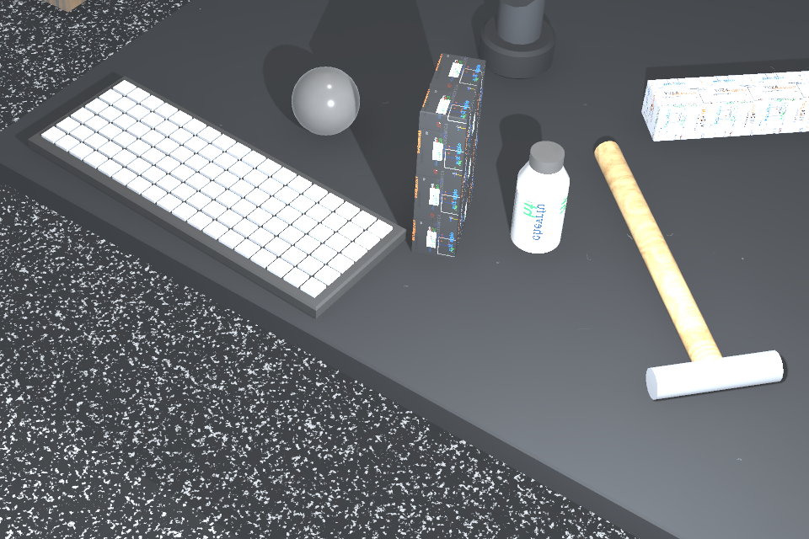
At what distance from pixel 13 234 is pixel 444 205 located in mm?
1332

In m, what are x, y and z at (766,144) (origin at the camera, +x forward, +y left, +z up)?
(1.403, -0.362, 0.125)

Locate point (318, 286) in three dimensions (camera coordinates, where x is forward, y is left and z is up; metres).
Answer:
(1.216, 0.074, -0.015)

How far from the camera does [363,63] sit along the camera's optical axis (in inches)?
57.95

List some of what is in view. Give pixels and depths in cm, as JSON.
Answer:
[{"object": "hammer", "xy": [679, 301], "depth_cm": 121.0}, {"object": "ball", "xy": [325, 100], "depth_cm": 133.9}]

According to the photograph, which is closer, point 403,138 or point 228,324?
point 403,138

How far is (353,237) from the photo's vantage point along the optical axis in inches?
49.68

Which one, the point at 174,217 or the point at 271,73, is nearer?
the point at 174,217

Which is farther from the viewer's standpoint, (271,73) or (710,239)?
(271,73)

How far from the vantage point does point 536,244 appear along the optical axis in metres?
1.272

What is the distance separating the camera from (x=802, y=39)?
1.533 m

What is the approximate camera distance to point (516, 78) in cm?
146.0

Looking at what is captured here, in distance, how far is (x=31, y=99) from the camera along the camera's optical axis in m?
2.618

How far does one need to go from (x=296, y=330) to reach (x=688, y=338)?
0.335 metres

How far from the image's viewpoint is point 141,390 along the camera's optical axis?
2136 millimetres

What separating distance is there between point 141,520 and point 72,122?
78.7cm

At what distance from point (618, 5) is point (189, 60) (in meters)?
0.481

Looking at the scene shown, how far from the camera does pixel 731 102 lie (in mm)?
1381
